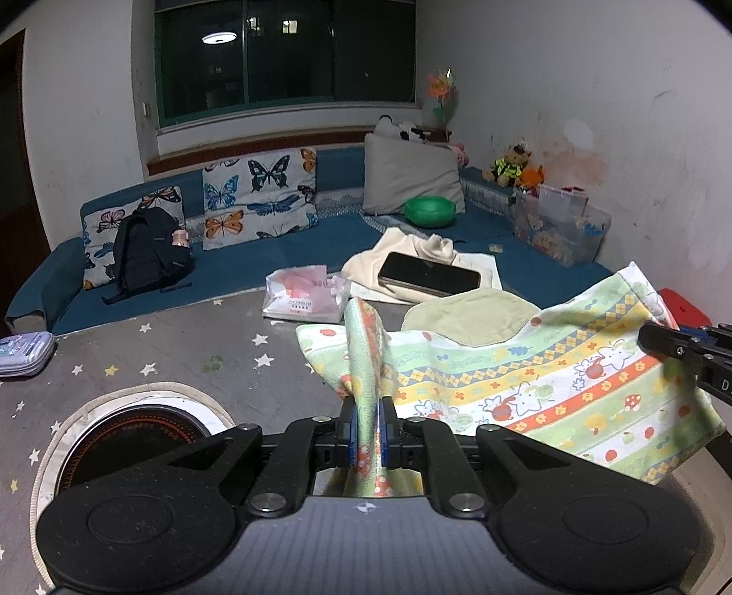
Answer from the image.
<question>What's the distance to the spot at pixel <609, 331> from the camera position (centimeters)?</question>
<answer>20.0 cm</answer>
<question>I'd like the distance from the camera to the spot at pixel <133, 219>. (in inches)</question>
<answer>45.1 in</answer>
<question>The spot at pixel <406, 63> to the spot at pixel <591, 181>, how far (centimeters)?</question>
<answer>187.6 cm</answer>
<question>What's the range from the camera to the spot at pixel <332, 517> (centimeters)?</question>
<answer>5.8 cm</answer>
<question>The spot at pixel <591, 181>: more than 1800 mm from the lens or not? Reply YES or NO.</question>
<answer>NO</answer>
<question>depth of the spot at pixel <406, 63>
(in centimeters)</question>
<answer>218.8 cm</answer>
